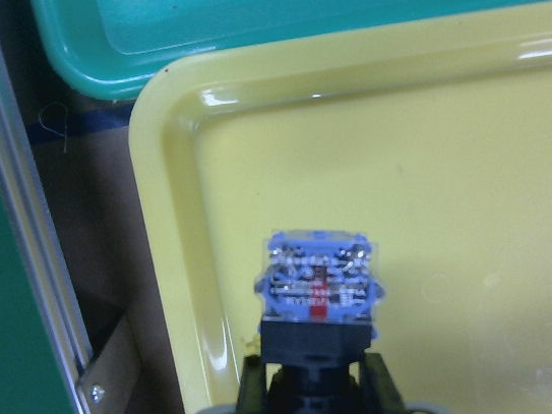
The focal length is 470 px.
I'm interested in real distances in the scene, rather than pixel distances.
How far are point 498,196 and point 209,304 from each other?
156mm

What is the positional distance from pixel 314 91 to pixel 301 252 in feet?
0.311

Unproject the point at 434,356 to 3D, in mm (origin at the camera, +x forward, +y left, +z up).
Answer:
(257, -87, -82)

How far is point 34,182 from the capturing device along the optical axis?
7.32 inches

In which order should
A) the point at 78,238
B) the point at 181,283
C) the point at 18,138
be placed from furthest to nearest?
the point at 78,238 > the point at 181,283 > the point at 18,138

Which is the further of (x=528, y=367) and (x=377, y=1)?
(x=528, y=367)

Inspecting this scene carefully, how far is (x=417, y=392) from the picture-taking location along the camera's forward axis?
26.0 cm

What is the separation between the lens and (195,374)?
225 mm

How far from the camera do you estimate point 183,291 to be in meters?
0.218

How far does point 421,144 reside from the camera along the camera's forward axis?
23.4 cm

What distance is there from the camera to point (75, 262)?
244 millimetres

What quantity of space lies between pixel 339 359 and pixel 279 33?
146 millimetres

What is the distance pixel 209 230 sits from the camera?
24.0 cm

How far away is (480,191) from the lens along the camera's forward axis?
0.787ft

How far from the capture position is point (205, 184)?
23.6cm

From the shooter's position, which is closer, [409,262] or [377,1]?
[377,1]

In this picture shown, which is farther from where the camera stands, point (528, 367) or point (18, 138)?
point (528, 367)

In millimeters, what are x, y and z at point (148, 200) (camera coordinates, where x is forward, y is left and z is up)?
(209, 56, 3)

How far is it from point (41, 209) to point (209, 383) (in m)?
0.113

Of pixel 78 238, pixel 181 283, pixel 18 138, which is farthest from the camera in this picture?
pixel 78 238

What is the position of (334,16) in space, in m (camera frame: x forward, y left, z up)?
(0.218, -0.027, 0.087)

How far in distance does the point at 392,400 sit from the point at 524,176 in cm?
15.8

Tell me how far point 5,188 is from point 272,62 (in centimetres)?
11.3
